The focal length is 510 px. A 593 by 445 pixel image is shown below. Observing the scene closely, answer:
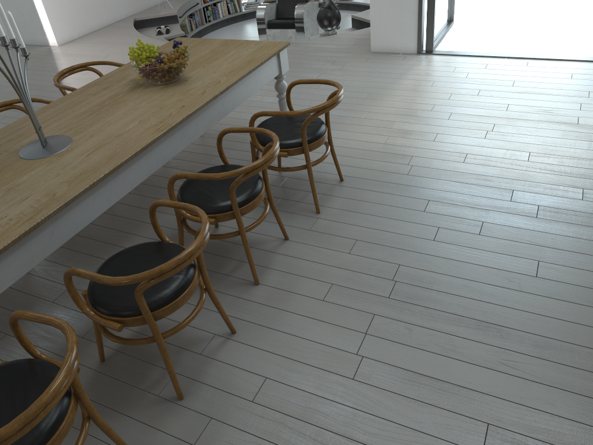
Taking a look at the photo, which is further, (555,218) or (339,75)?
(339,75)

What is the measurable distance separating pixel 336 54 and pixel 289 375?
170 inches

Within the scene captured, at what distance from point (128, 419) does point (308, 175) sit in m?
1.68

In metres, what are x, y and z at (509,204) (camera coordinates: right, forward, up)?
(1.31, 3.15, 0.02)

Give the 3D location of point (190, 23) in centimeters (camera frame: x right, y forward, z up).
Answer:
(-191, 923, 330)

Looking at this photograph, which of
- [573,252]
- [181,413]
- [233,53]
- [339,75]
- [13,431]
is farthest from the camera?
[339,75]

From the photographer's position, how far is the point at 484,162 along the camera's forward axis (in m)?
3.58

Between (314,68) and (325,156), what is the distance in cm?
253

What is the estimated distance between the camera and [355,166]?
12.2ft

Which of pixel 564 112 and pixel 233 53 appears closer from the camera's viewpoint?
pixel 233 53

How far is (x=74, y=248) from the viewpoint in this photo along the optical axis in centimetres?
326

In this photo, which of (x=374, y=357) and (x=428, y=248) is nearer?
(x=374, y=357)

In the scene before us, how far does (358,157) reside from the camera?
3.82 metres

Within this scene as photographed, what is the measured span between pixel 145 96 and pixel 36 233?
1.26 m

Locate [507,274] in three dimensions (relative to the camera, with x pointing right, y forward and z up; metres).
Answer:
(1.09, 2.66, -0.35)

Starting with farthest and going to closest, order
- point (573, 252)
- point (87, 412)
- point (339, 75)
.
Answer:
1. point (339, 75)
2. point (573, 252)
3. point (87, 412)

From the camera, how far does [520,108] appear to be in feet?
13.8

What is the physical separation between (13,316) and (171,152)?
1239 mm

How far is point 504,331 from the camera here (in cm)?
236

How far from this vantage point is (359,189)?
3466 millimetres

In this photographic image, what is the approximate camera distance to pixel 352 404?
7.00ft

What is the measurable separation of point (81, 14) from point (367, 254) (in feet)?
22.1

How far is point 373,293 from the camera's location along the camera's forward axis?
8.68 ft
